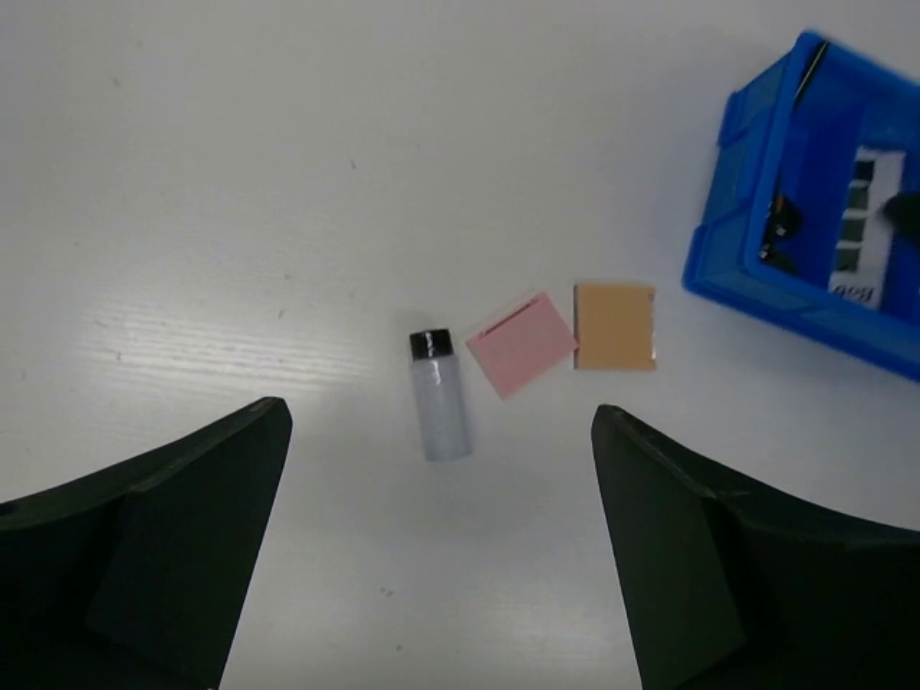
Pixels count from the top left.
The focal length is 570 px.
The black cap is located 240 millimeters from the end effector's fingertips.
